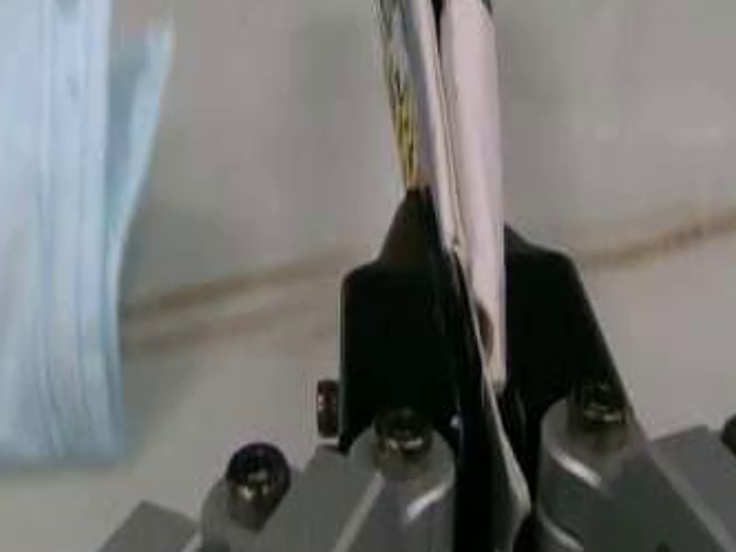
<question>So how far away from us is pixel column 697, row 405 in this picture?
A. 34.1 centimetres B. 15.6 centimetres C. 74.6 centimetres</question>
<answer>B. 15.6 centimetres</answer>
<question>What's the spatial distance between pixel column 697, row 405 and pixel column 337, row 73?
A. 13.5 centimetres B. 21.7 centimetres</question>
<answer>A. 13.5 centimetres</answer>
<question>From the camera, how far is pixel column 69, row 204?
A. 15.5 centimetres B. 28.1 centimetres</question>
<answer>A. 15.5 centimetres</answer>
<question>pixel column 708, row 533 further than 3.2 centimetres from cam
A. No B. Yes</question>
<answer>B. Yes</answer>
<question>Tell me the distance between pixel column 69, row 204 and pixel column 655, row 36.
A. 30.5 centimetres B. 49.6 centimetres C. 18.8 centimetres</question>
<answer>C. 18.8 centimetres</answer>
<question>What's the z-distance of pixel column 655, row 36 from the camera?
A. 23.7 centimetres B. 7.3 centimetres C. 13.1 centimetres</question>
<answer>A. 23.7 centimetres</answer>
